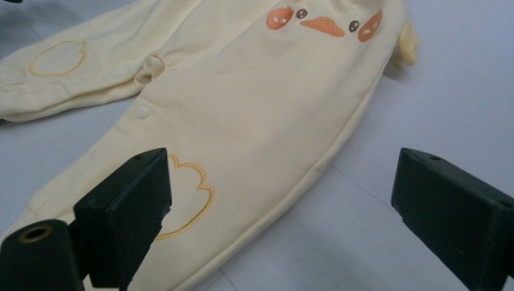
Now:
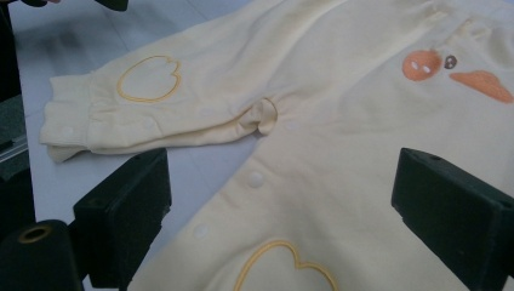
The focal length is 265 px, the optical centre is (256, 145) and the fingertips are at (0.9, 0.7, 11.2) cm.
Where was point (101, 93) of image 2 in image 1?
[11, 72]
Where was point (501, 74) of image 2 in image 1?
[337, 18]
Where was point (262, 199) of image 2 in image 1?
[148, 125]
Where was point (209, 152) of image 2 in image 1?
[113, 106]
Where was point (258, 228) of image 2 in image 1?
[145, 146]
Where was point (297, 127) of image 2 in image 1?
[179, 73]
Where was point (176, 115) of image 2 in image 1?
[81, 80]
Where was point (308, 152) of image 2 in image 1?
[187, 88]
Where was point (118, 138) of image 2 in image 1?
[27, 103]
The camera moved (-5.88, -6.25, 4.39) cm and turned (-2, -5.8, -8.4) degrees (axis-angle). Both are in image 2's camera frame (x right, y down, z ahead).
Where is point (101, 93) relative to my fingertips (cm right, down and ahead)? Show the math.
Same point in image 1: (11, 72)
Lens distortion: small
Corrected for the turn = (11, 72) rotated by (2, 5.8, 8.4) degrees = (67, 37)
Parallax in y = 37 - 93 = -56 px
Pixels from centre = 37 - 145 = -108 px
Depth = (focal length * move down - pixels from centre * move ahead) / parallax = (265 * (-6.25) - (-108) * 4.39) / (-56) = (-1656.25 - (-474.12)) / (-56) = -1182.13 / (-56) = 21.1 cm
Right of the camera ~ -12.5 cm
Down from the camera ~ -4.2 cm
Offset = (right, down, depth) - fingertips = (-12.5, -4.2, 21.1) - (0.9, 0.7, 11.2) = (-13.4, -4.9, 9.9) cm
Between the fingers? no
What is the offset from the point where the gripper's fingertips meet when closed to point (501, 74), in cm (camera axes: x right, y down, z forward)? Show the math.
Same point in image 1: (337, 18)
Lens distortion: small
Corrected for the turn = (337, 18) rotated by (2, 5.8, 8.4) degrees = (389, 17)
Parallax in x = 389 - 501 = -112 px
Pixels from centre = 389 - 256 = 133 px
Depth = (focal length * move right - pixels from centre * move ahead) / parallax = (265 * (-5.88) - 133 * 4.39) / (-112) = (-1558.2 - 583.87) / (-112) = -2142.07 / (-112) = 19.1 cm
Right of the camera = (x - centre x) * depth / focal length = (501 - 256) * 19.1 / 265 = 17.7 cm
Down from the camera = (y - centre y) * depth / focal length = (74 - 145) * 19.1 / 265 = -5.1 cm
Offset = (right, down, depth) - fingertips = (17.7, -5.1, 19.1) - (0.9, 0.7, 11.2) = (16.8, -5.8, 7.9) cm
Between the fingers? no
